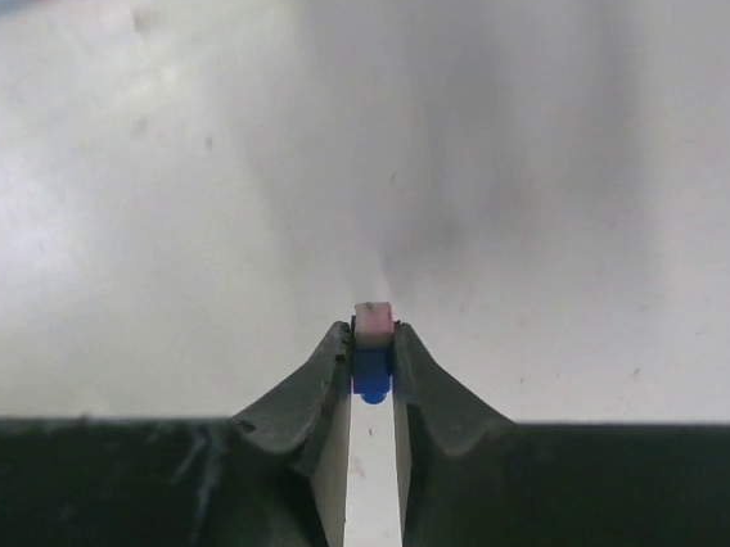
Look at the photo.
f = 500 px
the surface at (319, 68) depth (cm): 14.4
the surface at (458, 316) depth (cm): 19.2
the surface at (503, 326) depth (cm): 19.5
